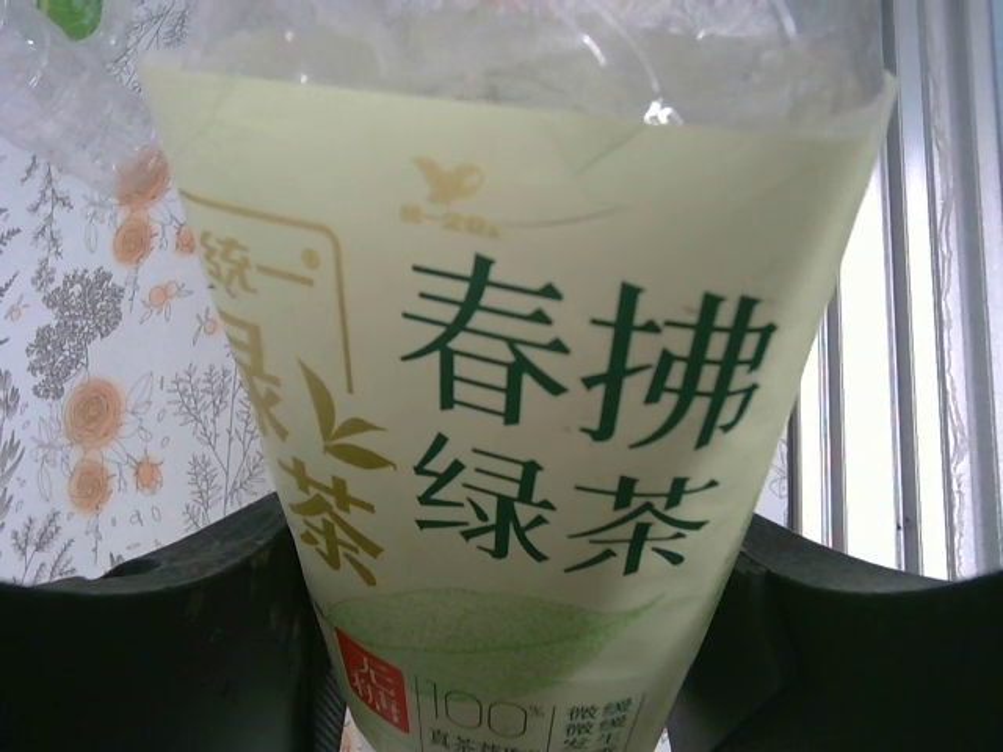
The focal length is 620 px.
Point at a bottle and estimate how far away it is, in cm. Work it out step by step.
Pixel: (68, 113)
Endpoints: (32, 152), (101, 59)
Size in pixels = √((101 − 32)² + (152 − 59)²) = 116 px
Actual size ≈ 7.3 cm
Depth = focal length × actual size ÷ size in pixels = 620 × 7.3 ÷ 116 = 39.0 cm
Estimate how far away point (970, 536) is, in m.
0.260
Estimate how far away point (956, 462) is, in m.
0.266
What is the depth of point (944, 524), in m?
0.263
